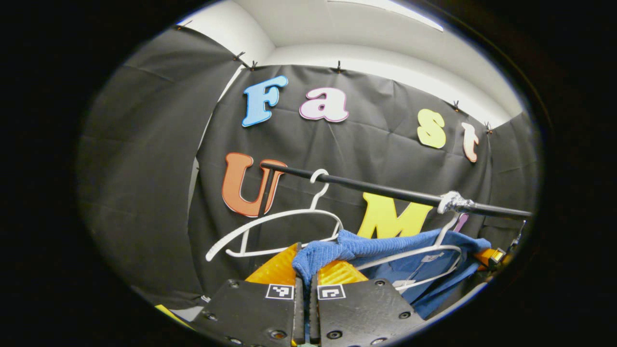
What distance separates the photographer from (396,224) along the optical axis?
52.0cm

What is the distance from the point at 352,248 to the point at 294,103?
691mm

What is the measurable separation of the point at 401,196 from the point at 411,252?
85 mm

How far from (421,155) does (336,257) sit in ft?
2.280

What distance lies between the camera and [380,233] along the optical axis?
0.528 m

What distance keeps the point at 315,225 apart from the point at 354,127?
1.572ft

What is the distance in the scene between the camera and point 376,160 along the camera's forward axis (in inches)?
22.74

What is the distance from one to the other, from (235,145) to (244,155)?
0.247ft

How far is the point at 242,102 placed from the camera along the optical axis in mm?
633

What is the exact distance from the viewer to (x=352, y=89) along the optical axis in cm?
61.2

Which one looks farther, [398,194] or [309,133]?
[309,133]

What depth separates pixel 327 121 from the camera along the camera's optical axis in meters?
0.616

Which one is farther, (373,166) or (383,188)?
(373,166)

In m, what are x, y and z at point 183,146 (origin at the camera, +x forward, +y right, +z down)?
(0.493, -0.544, -0.154)

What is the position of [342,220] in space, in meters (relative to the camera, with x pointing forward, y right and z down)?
(0.561, 0.133, 0.190)

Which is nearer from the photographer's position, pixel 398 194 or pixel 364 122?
pixel 398 194

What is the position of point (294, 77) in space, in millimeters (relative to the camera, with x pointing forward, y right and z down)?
(637, -74, -589)

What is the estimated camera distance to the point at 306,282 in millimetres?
76

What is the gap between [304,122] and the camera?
624mm

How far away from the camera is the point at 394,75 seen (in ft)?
2.044

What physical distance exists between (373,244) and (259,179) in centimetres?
56.5
